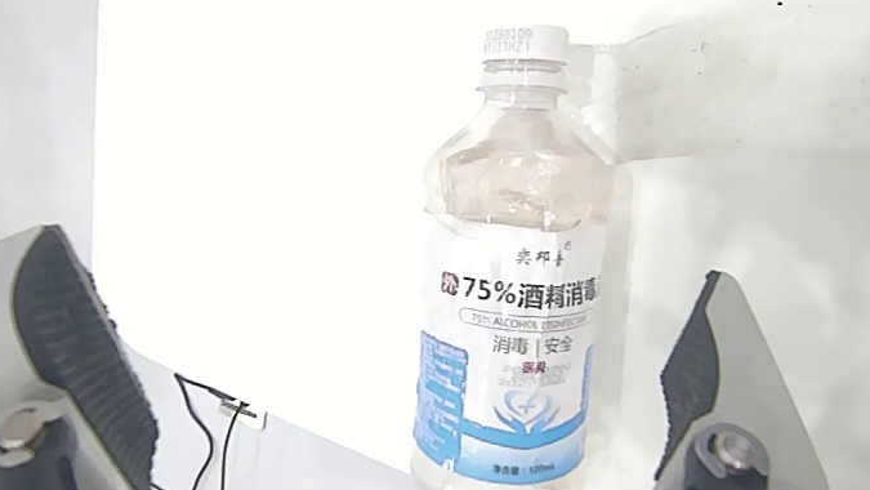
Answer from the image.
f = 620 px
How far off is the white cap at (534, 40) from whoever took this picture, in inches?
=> 7.7 inches.
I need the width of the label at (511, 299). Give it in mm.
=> 60 millimeters.
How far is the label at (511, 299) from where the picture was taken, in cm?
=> 20.2 centimeters.
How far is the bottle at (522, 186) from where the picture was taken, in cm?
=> 19.6 centimeters.
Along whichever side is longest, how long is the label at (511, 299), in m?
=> 0.089 meters.
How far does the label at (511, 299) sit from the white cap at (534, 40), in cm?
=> 8.3 centimeters.
